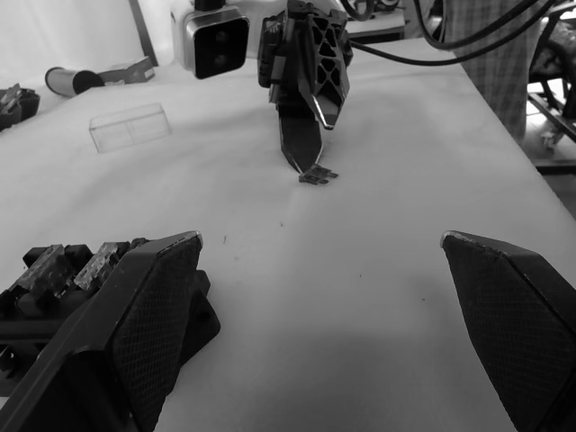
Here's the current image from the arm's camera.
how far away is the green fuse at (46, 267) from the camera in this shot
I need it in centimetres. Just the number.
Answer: 12.1
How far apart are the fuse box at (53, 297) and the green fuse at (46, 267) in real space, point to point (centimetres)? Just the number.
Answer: 1.1
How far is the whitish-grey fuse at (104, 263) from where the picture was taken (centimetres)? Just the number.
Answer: 12.0
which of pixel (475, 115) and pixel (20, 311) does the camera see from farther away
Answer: pixel (475, 115)
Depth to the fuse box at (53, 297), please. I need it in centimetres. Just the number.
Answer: 11.9
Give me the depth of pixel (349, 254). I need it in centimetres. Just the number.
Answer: 15.3
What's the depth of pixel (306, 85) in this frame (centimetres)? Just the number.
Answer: 19.9
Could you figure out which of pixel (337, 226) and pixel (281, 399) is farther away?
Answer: pixel (337, 226)
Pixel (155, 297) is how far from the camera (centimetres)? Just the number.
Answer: 7.0
